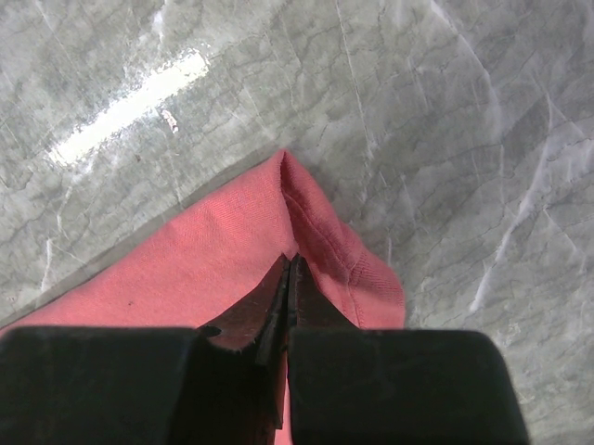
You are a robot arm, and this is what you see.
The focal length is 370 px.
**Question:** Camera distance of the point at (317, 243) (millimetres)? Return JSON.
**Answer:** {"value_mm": 151}

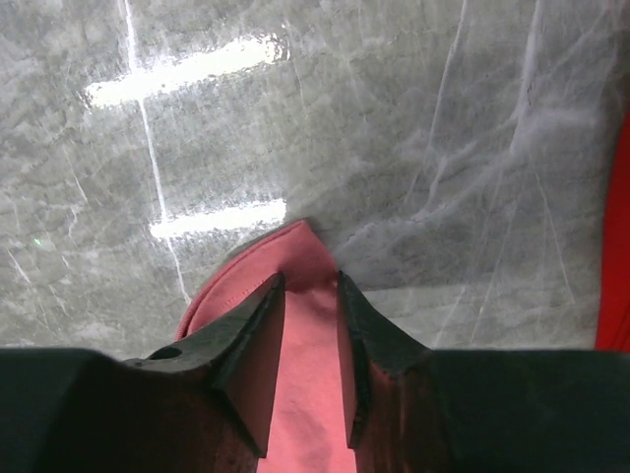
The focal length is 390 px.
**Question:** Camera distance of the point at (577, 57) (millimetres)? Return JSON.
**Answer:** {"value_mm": 103}

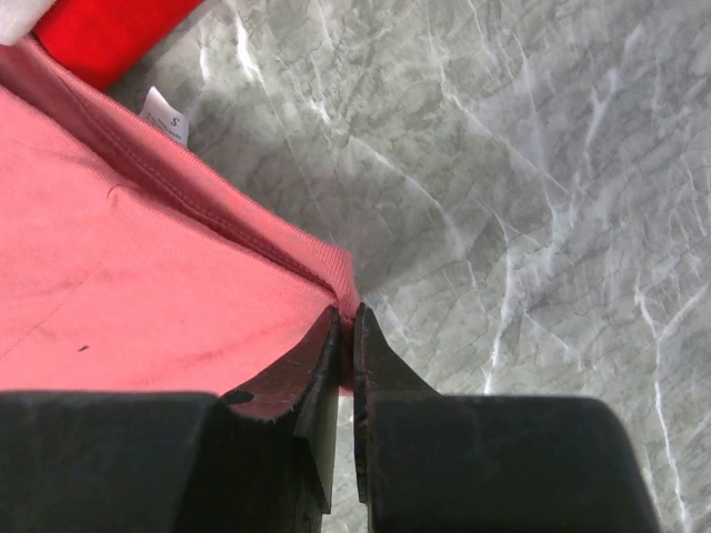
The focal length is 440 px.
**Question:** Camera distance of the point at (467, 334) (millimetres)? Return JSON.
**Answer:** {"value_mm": 190}

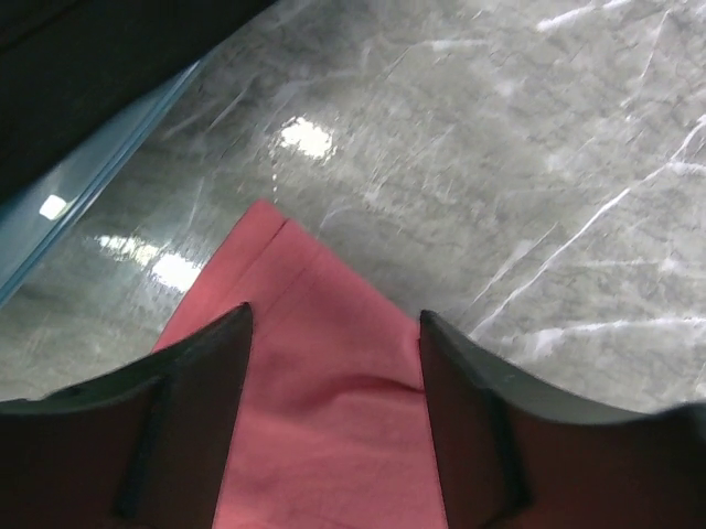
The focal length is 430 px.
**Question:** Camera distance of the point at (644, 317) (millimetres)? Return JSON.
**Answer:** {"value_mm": 197}

